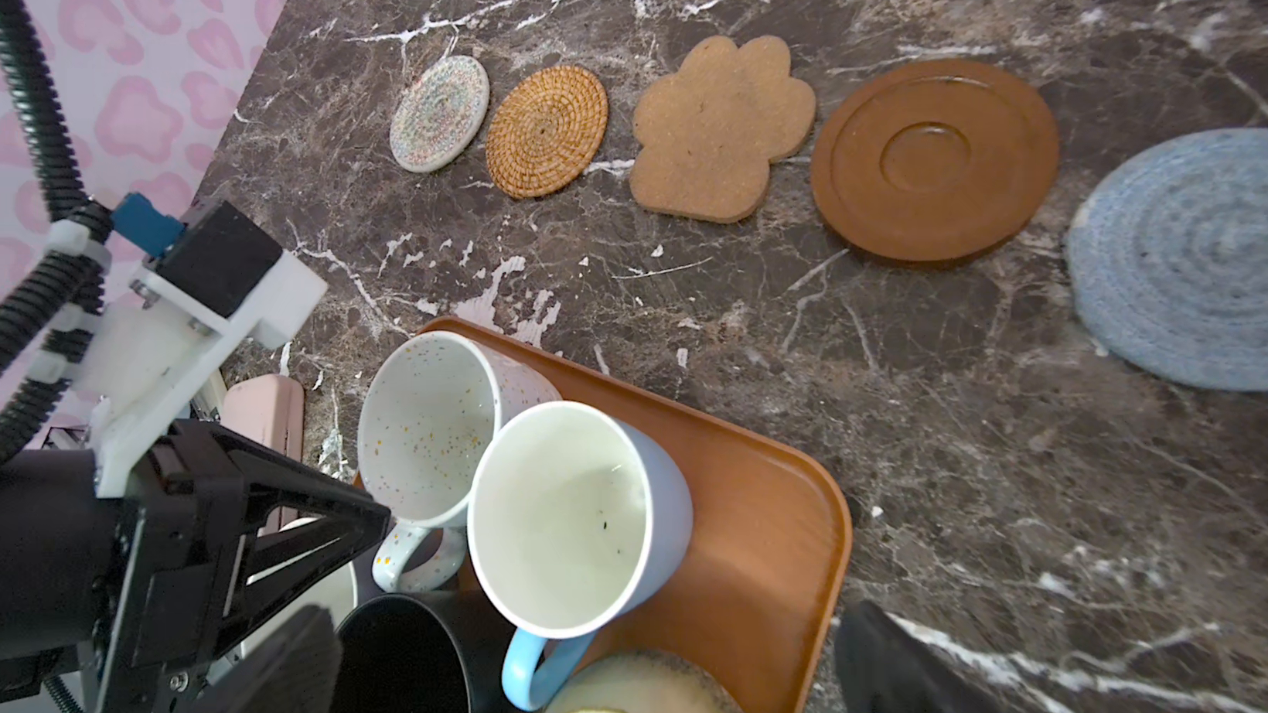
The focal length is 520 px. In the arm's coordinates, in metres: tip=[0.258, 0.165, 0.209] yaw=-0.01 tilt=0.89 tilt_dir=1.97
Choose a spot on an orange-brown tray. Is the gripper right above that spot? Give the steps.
Orange-brown tray: pixel (738, 613)
Where the gripper would land: (748, 561)
Offset right in the image ≈ -0.007 m
Offset up in the image ≈ -0.023 m
Image right, in the arm's axes = (cos(yaw), sin(yaw)) = (cos(-0.01), sin(-0.01)) = (1.000, -0.010)
Image up, in the arm's axes = (-sin(yaw), cos(yaw)) = (0.010, 1.000)
Move = offset right × image right + offset up × image up = -0.007 × (1.000, -0.010) + (-0.023) × (0.010, 1.000) = (-0.007, -0.023) m
Target = tip + move = (0.258, 0.165) + (-0.007, -0.023) = (0.251, 0.142) m
Length of the move = √((-0.007)² + (-0.023)²) = 0.024 m
Lined up (within 0.02 m)? 0.024 ≥ 0.02, so no
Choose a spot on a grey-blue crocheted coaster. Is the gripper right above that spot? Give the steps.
Grey-blue crocheted coaster: pixel (1198, 243)
Where the gripper would land: (748, 561)
Offset right in the image ≈ 0.198 m
Offset up in the image ≈ 0.121 m
Image right, in the arm's axes = (cos(yaw), sin(yaw)) = (cos(-0.01), sin(-0.01)) = (1.000, -0.010)
Image up, in the arm's axes = (-sin(yaw), cos(yaw)) = (0.010, 1.000)
Move = offset right × image right + offset up × image up = 0.198 × (1.000, -0.010) + 0.121 × (0.010, 1.000) = (0.199, 0.119) m
Target = tip + move = (0.258, 0.165) + (0.199, 0.119) = (0.457, 0.284) m
Length of the move = √(0.199² + 0.119²) = 0.232 m
Lined up (within 0.02 m)? 0.232 ≥ 0.02, so no
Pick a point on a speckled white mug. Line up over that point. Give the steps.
Speckled white mug: pixel (444, 394)
Where the gripper would land: (748, 561)
Offset right in the image ≈ -0.147 m
Offset up in the image ≈ 0.083 m
Image right, in the arm's axes = (cos(yaw), sin(yaw)) = (cos(-0.01), sin(-0.01)) = (1.000, -0.010)
Image up, in the arm's axes = (-sin(yaw), cos(yaw)) = (0.010, 1.000)
Move = offset right × image right + offset up × image up = -0.147 × (1.000, -0.010) + 0.083 × (0.010, 1.000) = (-0.146, 0.084) m
Target = tip + move = (0.258, 0.165) + (-0.146, 0.084) = (0.112, 0.249) m
Length of the move = √((-0.146)² + 0.084²) = 0.168 m
Lined up before moving (within 0.02 m)? 0.168 ≥ 0.02, so no
